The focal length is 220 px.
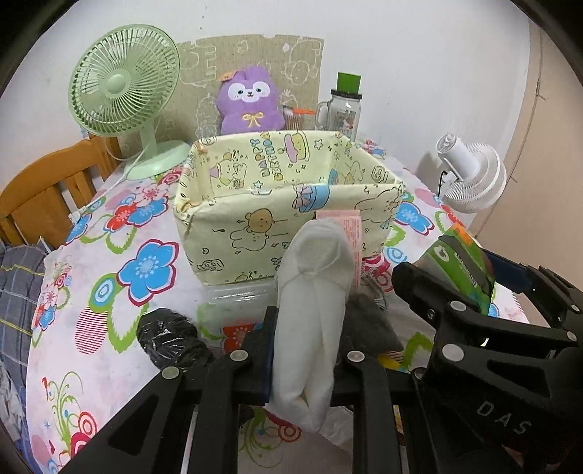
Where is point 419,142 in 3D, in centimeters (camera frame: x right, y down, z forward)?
(45.3, -40.9, 64.3)

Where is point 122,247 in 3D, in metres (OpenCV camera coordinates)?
(-0.230, -0.010, 0.237)

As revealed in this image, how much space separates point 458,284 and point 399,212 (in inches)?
10.10

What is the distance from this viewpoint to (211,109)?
452mm

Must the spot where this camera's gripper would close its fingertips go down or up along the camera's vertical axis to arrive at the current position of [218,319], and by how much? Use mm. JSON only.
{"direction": "down", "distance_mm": 24}

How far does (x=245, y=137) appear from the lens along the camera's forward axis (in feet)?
0.80

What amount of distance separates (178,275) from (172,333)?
8.5 cm

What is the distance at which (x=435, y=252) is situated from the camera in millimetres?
95

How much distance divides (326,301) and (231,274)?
0.13m

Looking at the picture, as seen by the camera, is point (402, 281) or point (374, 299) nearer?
point (402, 281)

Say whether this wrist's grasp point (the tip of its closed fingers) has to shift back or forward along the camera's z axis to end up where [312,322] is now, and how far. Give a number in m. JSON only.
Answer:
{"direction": "back", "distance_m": 0.053}

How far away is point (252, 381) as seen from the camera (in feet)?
0.22

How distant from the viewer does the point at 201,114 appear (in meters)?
0.46

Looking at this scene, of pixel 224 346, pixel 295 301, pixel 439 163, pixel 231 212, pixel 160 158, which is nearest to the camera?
pixel 295 301

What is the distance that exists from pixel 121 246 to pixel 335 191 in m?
0.28

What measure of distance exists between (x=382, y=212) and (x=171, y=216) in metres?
0.27

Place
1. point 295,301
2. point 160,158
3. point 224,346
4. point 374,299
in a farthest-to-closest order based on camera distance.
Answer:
point 160,158 → point 374,299 → point 224,346 → point 295,301

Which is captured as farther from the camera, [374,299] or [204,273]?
[374,299]

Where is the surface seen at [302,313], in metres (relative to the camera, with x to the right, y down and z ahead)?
(0.003, 0.021, 0.080)

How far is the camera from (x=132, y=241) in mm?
246

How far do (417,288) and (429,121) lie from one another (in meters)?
0.81

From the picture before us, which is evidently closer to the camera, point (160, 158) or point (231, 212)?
point (231, 212)

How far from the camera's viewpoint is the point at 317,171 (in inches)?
11.90

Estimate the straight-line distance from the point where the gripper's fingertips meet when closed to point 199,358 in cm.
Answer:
7.8

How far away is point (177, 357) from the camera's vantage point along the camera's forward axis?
13.5 cm

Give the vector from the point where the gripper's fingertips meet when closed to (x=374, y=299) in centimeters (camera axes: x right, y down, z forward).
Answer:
(8.1, 0.9, 8.2)

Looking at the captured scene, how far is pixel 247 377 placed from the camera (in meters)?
0.07
